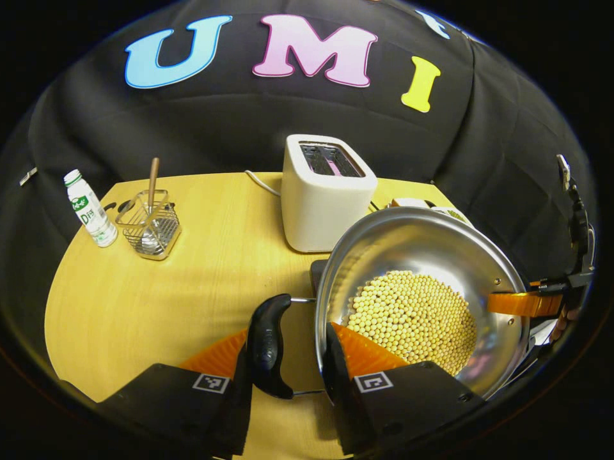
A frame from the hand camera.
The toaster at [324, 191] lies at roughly 267 millimeters from the camera.
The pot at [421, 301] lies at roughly 199 millimeters from the camera.
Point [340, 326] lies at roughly 130 millimeters from the camera.
